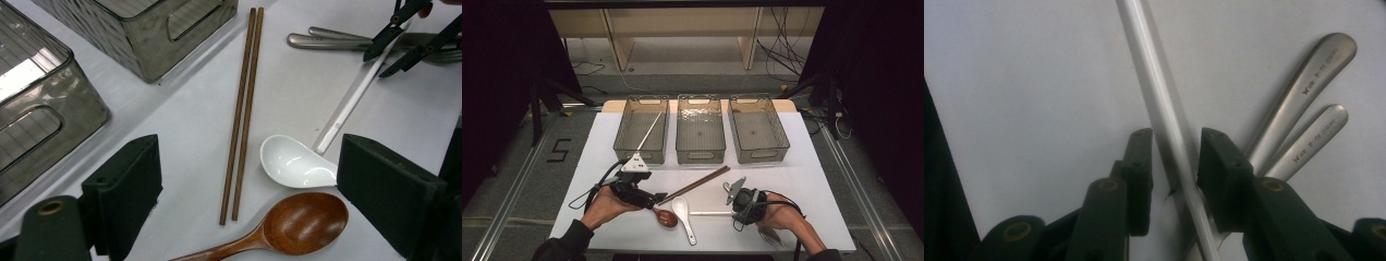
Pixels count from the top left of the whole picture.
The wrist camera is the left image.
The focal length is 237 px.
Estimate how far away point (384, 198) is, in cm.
7.4
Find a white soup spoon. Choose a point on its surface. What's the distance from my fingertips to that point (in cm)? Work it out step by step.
Where the fingertips would meet: pixel (251, 146), depth ~ 11.4 cm
White soup spoon: pixel (294, 162), depth ~ 19.7 cm
Ahead = object depth - fingertip depth = 19.7 - 11.4 = 8.3 cm
Right of the fingertips ~ 4.3 cm
Down from the fingertips ~ 1.9 cm
Total distance = sqrt(ahead**2 + right**2 + down**2) = sqrt(8.3**2 + 4.3**2 + 1.9**2) = 9.5 cm
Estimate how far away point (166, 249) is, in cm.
17.3
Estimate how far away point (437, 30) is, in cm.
30.3
